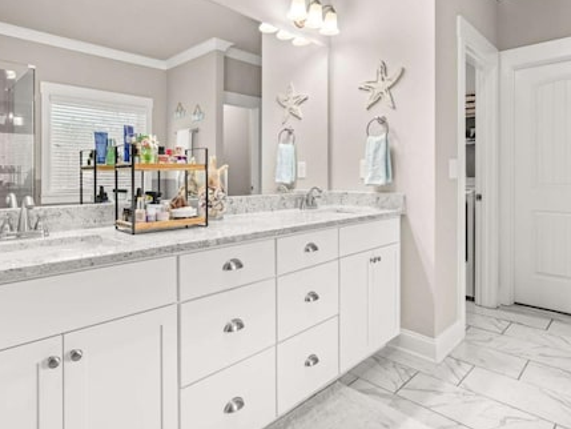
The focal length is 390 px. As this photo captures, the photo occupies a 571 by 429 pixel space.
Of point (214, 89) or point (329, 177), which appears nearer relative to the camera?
point (214, 89)

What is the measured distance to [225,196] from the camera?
6.66 ft

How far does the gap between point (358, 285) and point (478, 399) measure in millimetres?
777

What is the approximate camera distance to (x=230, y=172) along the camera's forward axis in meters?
2.15

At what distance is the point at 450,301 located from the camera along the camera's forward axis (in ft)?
8.36

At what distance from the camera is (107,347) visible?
1055 millimetres

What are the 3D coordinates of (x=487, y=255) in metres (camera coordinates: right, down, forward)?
(1.65, 0.32, 3.31)

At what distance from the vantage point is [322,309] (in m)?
1.82

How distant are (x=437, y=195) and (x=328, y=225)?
0.88 meters

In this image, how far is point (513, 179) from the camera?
3.29m

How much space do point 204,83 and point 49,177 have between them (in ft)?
2.89

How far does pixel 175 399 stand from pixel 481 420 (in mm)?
1402

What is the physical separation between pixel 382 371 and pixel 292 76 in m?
1.87

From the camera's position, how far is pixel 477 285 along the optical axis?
11.1 ft

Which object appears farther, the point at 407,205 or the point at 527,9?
the point at 527,9

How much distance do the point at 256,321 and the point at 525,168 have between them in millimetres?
2796

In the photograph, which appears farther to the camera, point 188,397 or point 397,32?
point 397,32

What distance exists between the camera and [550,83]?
3.08 meters

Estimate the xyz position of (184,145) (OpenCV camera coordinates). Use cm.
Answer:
(-50, -34, 186)

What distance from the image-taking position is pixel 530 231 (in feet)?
10.8

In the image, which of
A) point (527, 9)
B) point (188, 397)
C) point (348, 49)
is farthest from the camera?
point (527, 9)

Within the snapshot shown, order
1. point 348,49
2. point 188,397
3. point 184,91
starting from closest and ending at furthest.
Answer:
point 188,397
point 184,91
point 348,49

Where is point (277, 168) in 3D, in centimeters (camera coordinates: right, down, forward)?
(-6, -30, 248)
